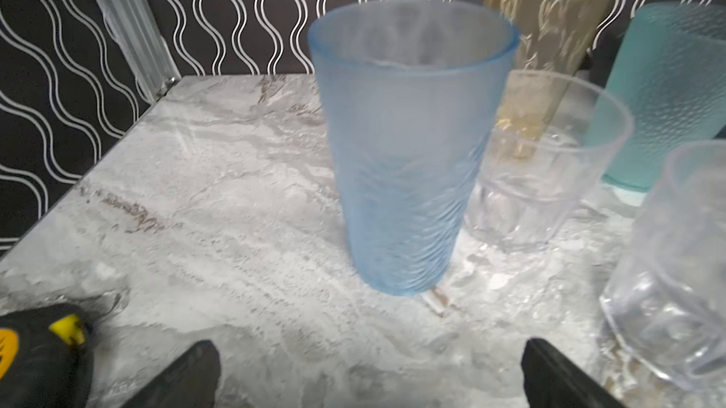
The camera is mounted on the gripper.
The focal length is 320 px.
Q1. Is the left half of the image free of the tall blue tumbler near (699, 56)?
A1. Yes.

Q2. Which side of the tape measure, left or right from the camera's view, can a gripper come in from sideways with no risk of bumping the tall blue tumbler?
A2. Left.

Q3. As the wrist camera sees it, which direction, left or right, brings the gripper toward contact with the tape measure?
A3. Left.

